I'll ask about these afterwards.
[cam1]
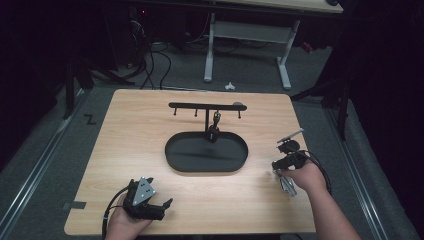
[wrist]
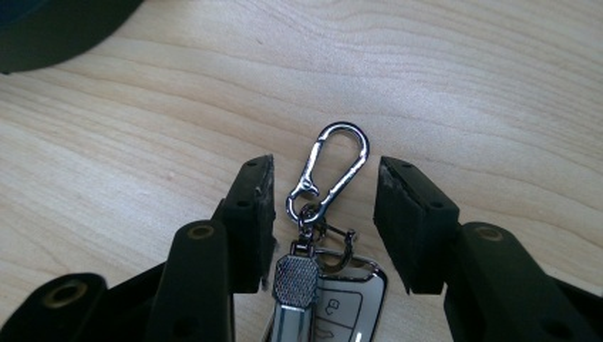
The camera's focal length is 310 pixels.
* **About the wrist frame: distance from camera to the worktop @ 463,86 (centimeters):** 12.9
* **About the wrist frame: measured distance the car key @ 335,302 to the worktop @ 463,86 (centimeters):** 10.2
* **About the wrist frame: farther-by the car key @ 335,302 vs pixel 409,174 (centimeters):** 2.6
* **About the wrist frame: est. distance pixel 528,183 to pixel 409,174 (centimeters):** 7.8
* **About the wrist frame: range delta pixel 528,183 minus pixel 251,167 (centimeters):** 3.5
